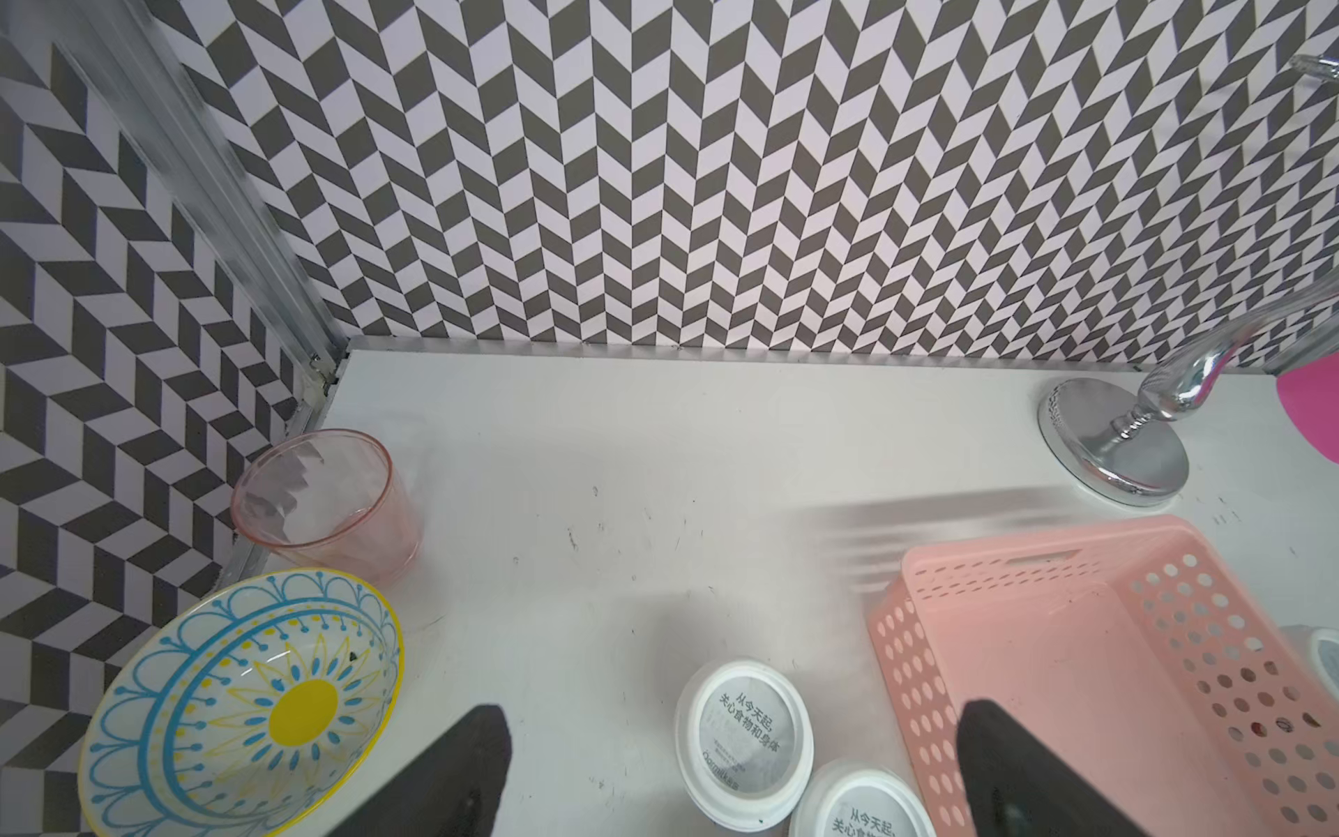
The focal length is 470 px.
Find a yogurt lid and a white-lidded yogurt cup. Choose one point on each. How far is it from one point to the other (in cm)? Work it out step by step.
Yogurt lid: pixel (858, 800), depth ≈ 22.9 cm
White-lidded yogurt cup: pixel (741, 719), depth ≈ 24.4 cm
Offset across the image ≈ 6.2 cm
Depth offset = 24.4 − 22.9 = 1.5 cm
Distance = √(offset across the image² + depth offset²) = √(6.2² + 1.5²) = 6.4 cm
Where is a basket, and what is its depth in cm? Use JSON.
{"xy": [1104, 629], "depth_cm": 38.2}
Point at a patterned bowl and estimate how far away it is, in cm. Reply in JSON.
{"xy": [244, 713], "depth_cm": 25.2}
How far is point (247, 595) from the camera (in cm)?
25.0
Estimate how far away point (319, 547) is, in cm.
24.6
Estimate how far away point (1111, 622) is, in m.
0.386
